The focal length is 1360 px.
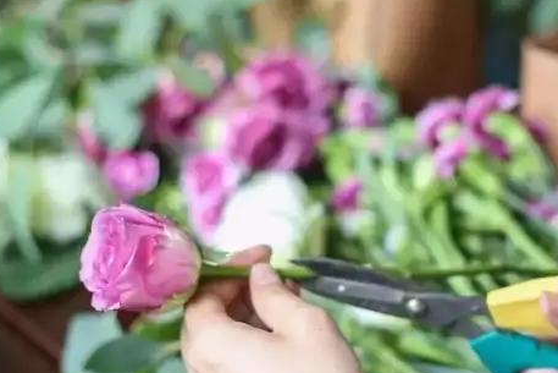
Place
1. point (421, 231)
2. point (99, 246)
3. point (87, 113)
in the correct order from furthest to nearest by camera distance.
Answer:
point (87, 113)
point (421, 231)
point (99, 246)

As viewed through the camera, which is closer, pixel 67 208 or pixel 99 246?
pixel 99 246

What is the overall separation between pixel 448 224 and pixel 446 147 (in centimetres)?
7

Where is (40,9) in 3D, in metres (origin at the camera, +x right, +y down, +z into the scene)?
(-0.21, -0.15, 1.22)

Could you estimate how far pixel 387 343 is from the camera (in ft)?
2.75

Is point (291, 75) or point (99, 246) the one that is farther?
point (291, 75)

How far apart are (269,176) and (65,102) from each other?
20 cm

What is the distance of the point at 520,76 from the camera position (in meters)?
1.17

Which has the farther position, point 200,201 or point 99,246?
point 200,201

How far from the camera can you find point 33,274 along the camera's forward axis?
0.99 m

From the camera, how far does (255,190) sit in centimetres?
96

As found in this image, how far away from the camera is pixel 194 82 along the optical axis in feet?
3.53

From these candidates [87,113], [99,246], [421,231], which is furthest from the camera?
[87,113]

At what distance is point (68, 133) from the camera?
3.53 ft

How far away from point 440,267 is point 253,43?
456 mm

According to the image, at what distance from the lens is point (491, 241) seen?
0.94 m

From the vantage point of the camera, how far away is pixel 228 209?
959mm

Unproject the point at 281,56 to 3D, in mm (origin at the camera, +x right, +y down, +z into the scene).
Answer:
(2, -100, 1062)

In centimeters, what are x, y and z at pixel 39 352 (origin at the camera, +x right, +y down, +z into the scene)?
(-16, 11, 90)

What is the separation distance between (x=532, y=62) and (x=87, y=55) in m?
0.36

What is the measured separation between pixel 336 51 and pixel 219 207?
277 mm

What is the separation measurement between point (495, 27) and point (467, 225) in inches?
14.2

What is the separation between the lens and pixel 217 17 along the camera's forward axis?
1.18 meters
